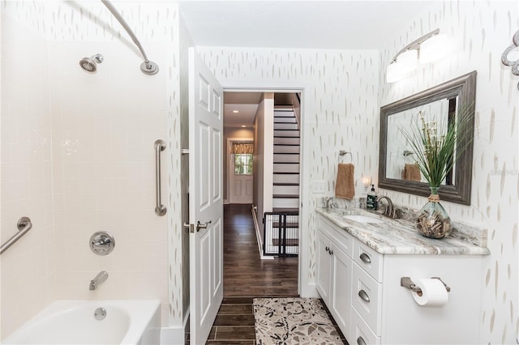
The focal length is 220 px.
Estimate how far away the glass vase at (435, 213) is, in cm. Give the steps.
Opposite edges: (433, 187), (433, 238)
Actual size ≈ 30.0 cm
Size in the image = 238 - 187 = 51 px
Distance from the camera = focal length × actual size / size in the image = 220 × 30.0 / 51 = 129.4 cm
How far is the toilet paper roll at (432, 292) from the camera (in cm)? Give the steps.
Opposite edges: (410, 292), (449, 292)
Actual size ≈ 18.2 cm
Size in the image = 449 - 410 = 39 px
Distance from the camera = focal length × actual size / size in the image = 220 × 18.2 / 39 = 102.7 cm
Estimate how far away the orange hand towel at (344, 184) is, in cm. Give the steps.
Opposite edges: (344, 163), (344, 199)
Actual size ≈ 35.5 cm
Size in the image = 199 - 163 = 36 px
Distance from the camera = focal length × actual size / size in the image = 220 × 35.5 / 36 = 216.9 cm
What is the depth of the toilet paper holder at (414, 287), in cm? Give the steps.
Opposite edges: (401, 285), (448, 286)
Actual size ≈ 24.5 cm
Size in the image = √((448 - 401)² + (286 - 285)²) = 47 px
Distance from the camera = focal length × actual size / size in the image = 220 × 24.5 / 47 = 114.7 cm
